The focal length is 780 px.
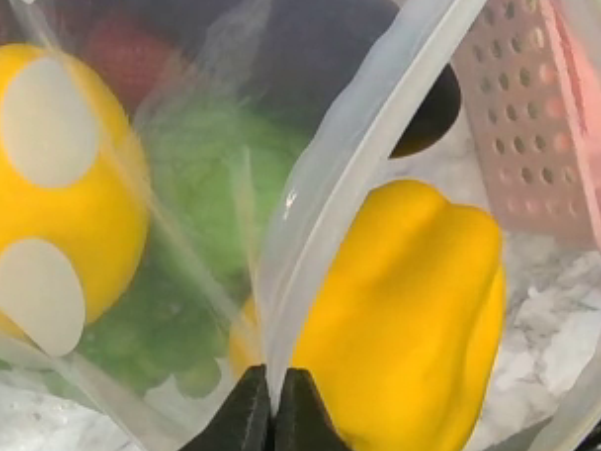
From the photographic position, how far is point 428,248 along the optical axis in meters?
0.219

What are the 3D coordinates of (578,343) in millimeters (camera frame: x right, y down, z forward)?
(158, 67, 432)

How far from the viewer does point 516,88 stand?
1.138ft

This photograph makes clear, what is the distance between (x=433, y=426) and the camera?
0.205 metres

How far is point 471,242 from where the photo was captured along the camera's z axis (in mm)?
223

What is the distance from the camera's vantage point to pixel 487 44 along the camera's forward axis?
358mm

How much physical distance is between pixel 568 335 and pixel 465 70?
0.527ft

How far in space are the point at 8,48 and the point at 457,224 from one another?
0.130 meters

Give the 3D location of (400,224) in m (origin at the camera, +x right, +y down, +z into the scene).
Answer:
(0.029, 0.000, 0.224)

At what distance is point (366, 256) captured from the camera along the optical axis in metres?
0.215

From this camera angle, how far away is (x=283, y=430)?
107 millimetres

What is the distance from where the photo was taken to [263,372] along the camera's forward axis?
0.438ft

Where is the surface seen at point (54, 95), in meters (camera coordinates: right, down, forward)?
(-0.060, -0.031, 0.193)

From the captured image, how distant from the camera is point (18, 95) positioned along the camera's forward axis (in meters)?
0.193

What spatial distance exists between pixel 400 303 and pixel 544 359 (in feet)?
0.819
